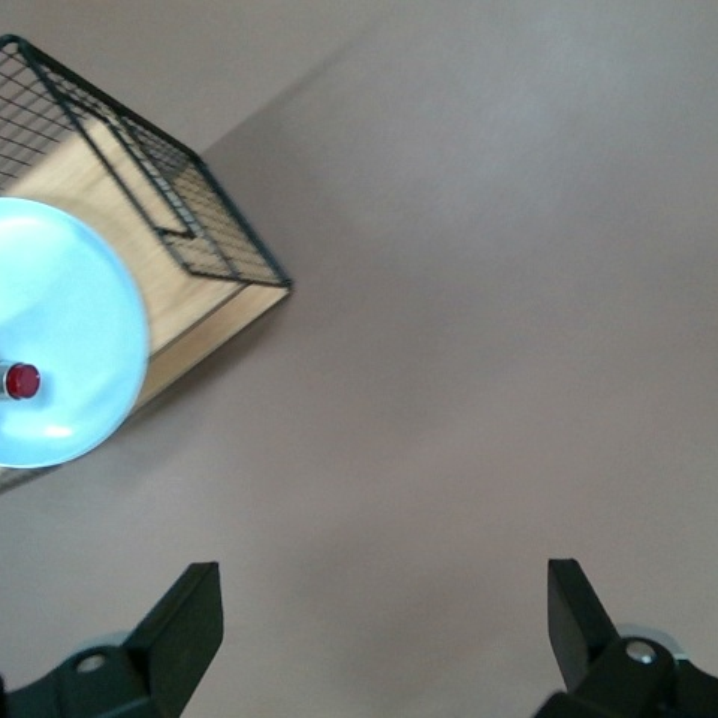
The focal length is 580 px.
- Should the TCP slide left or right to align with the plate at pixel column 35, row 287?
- left
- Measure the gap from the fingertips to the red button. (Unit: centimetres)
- 35.9 cm
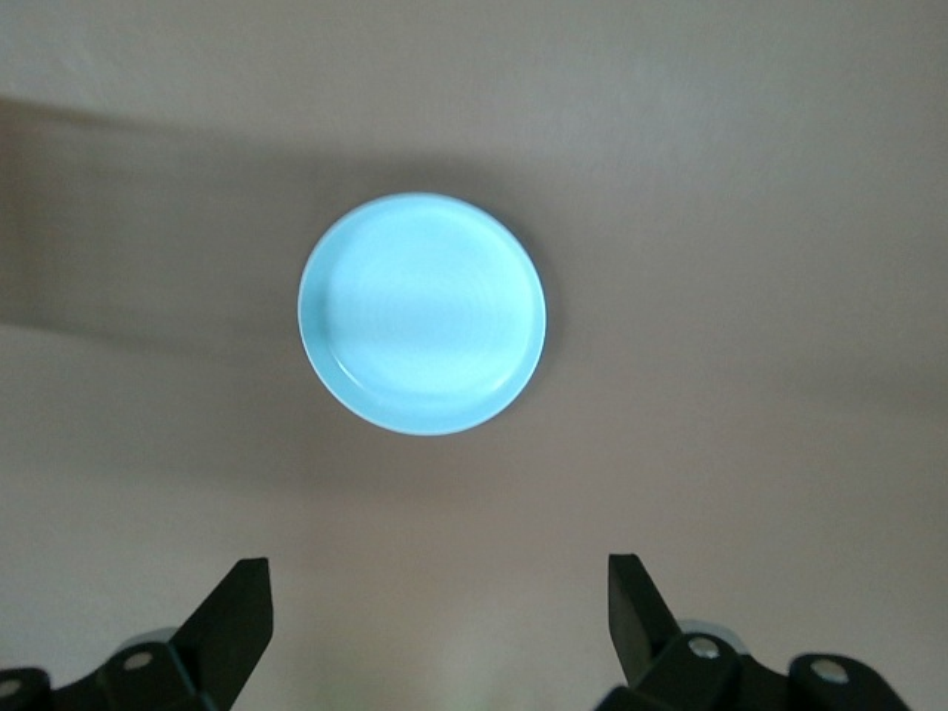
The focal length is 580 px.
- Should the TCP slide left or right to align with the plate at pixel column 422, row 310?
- left
